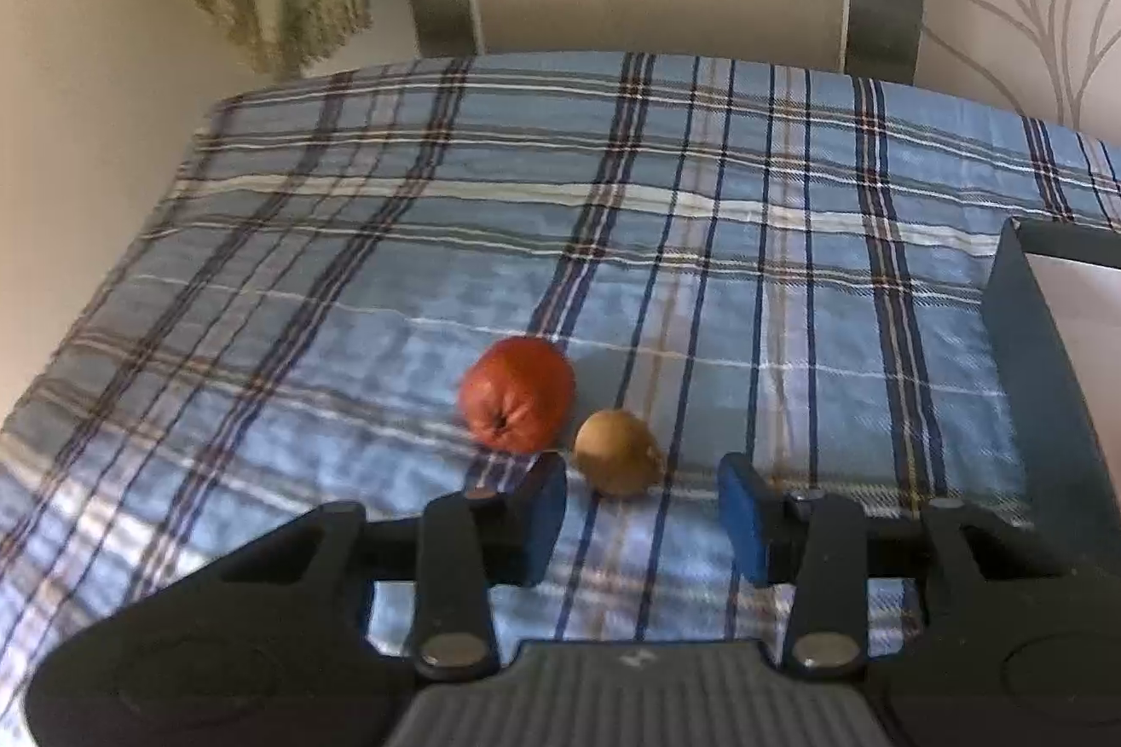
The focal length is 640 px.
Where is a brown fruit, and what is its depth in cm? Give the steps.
Location: (617, 453)
Edges: (584, 479), (650, 430)
Apparent span = √((650 - 584)² + (479 - 430)²) = 82 px
Actual span ≈ 2.2 cm
Depth = focal length · actual span / apparent span = 640 · 2.2 / 82 = 17.2 cm
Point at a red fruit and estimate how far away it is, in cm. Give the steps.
Location: (517, 403)
Edges: (502, 452), (531, 337)
Apparent span = √((531 - 502)² + (452 - 337)²) = 119 px
Actual span ≈ 3.5 cm
Depth = focal length · actual span / apparent span = 640 · 3.5 / 119 = 18.8 cm
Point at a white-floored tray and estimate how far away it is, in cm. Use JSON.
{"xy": [1050, 385], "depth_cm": 15.3}
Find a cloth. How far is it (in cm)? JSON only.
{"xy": [377, 265], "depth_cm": 26.0}
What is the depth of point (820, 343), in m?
0.214
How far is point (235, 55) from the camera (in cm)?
40.9
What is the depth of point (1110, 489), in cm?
11.4
